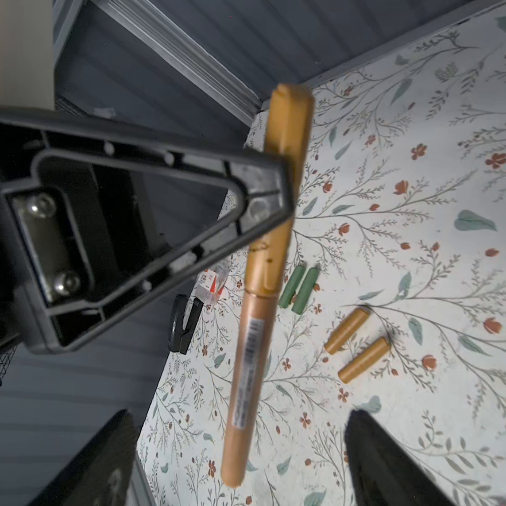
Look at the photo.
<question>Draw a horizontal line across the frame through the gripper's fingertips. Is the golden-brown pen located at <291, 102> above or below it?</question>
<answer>above</answer>
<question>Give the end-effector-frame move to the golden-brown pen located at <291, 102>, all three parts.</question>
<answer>right by 0.010 m, up by 0.087 m, forward by 0.011 m</answer>
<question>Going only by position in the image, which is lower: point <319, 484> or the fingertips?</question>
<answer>point <319, 484></answer>
